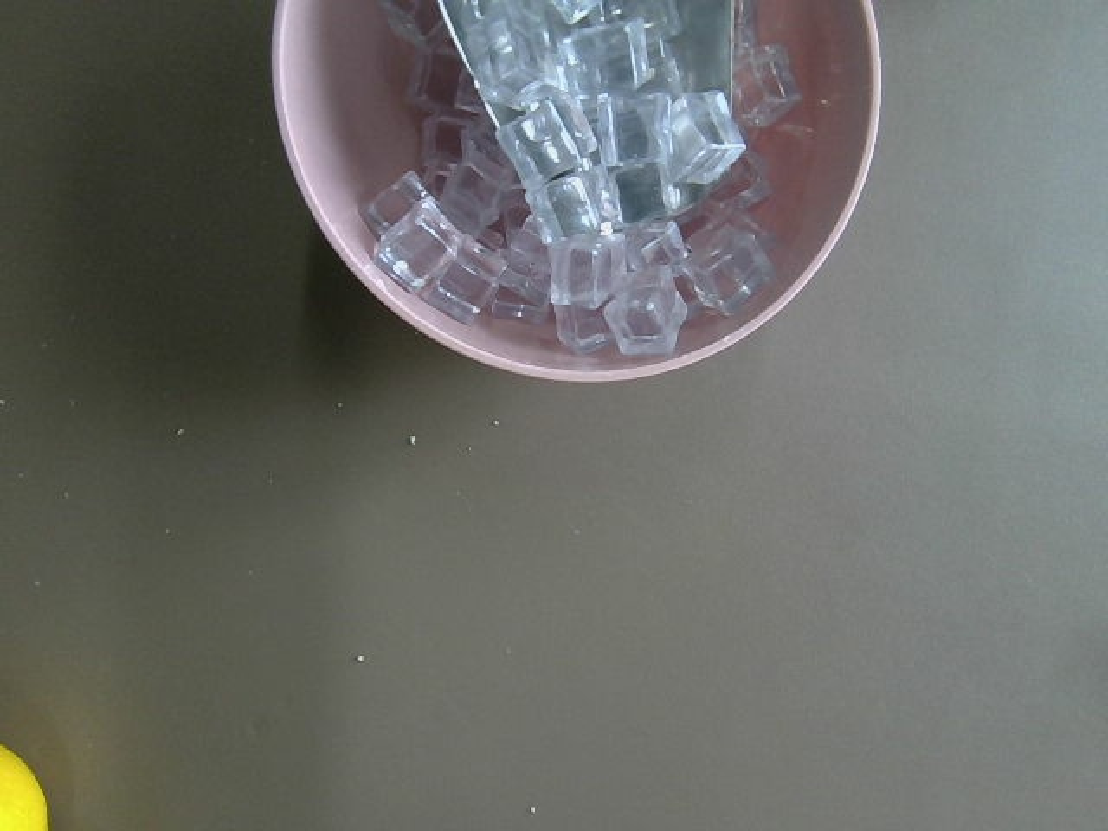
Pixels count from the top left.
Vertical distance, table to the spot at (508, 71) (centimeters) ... 9
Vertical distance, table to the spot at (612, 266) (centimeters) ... 8
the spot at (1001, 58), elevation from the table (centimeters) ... 0
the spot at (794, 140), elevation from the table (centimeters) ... 5
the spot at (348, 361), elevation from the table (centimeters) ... 0
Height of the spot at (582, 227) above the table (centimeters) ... 8
